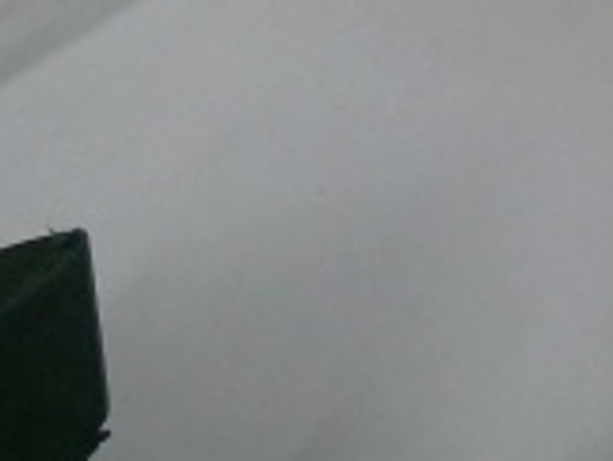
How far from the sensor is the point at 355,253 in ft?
0.51

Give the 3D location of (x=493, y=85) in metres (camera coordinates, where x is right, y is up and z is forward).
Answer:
(0.042, 0.032, 0.180)

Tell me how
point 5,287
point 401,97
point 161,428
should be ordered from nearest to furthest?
point 5,287 < point 161,428 < point 401,97

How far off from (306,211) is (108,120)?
46 millimetres

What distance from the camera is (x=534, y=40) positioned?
0.19m

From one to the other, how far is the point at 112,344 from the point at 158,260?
18mm

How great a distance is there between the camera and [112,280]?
0.15 m

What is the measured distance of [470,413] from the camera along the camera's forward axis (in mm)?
135

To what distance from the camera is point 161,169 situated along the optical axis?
0.17 meters

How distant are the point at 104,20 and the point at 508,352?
0.383 ft

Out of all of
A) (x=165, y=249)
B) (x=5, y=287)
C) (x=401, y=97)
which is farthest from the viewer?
(x=401, y=97)

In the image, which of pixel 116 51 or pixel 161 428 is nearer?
pixel 161 428

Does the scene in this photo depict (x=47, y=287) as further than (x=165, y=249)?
No

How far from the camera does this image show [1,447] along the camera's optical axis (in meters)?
0.07

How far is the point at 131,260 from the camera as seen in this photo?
15.4cm

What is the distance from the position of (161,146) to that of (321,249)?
1.58 inches

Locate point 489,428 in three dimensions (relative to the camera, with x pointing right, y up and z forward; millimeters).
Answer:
(30, -32, 133)

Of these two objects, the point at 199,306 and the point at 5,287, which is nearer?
the point at 5,287

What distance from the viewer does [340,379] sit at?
13.9cm

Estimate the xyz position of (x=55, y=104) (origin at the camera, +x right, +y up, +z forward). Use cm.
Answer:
(-5.0, 2.6, 17.7)

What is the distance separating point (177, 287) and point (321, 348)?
2.8cm

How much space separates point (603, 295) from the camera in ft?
0.48
